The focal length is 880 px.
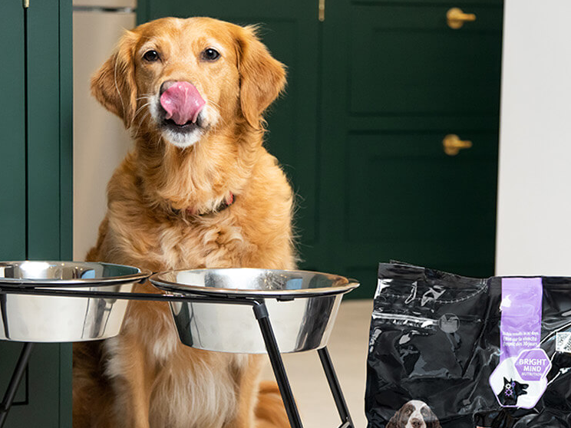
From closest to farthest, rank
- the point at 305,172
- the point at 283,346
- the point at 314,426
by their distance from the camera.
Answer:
1. the point at 283,346
2. the point at 314,426
3. the point at 305,172

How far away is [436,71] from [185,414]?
8.40 ft

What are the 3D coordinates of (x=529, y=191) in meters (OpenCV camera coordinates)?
(0.71, -0.07, 2.63)

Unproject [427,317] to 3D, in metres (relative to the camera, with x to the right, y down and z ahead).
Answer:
(0.20, 0.15, 1.26)

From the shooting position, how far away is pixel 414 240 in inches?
154

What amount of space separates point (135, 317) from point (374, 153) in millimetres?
2368

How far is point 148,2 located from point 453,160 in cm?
150

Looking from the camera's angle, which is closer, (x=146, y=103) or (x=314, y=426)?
(x=146, y=103)

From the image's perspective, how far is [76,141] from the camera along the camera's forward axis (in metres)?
3.20

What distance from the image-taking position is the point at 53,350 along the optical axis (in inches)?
56.8

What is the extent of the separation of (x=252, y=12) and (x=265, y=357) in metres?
2.09

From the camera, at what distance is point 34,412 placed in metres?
1.44

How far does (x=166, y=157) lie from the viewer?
1.55 m

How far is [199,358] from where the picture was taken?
160 centimetres

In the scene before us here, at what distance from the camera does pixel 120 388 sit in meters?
1.59

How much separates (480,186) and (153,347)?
105 inches

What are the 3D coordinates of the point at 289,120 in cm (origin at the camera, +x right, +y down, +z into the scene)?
(2, -39, 364)

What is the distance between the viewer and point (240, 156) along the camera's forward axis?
1.60 metres

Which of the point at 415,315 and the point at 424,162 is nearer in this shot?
the point at 415,315

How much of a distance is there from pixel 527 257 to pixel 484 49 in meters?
1.53

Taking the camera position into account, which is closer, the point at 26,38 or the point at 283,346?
the point at 283,346

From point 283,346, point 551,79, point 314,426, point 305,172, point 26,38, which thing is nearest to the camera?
point 283,346

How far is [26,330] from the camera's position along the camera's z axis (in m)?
1.15
